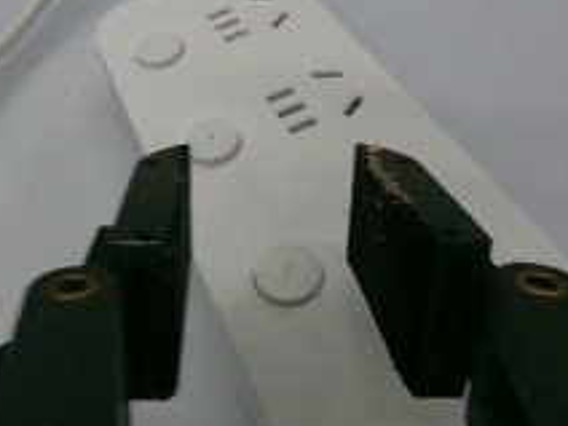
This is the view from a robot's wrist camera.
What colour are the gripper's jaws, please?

Black

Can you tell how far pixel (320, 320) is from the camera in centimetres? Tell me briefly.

Roughly 11.7 centimetres.

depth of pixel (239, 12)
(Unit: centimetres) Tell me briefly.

Estimated at 17.5 centimetres.

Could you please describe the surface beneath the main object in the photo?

A plain, pale grey surface

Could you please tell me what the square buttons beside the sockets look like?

The buttons are actually round, not square, and each has a small dot in the middle.

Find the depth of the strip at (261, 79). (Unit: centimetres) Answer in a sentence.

The depth is 15.7 centimetres.

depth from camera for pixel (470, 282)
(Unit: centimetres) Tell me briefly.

Approximately 7.5 centimetres.

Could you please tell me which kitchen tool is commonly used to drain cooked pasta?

A colander

